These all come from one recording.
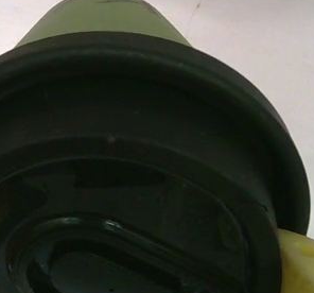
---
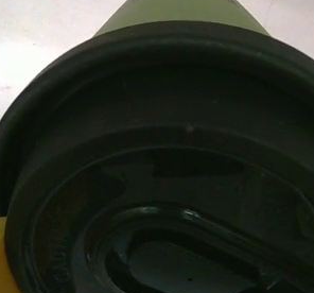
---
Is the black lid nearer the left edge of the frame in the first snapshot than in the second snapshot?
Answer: yes
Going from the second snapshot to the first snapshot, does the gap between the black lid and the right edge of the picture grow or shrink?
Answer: grow
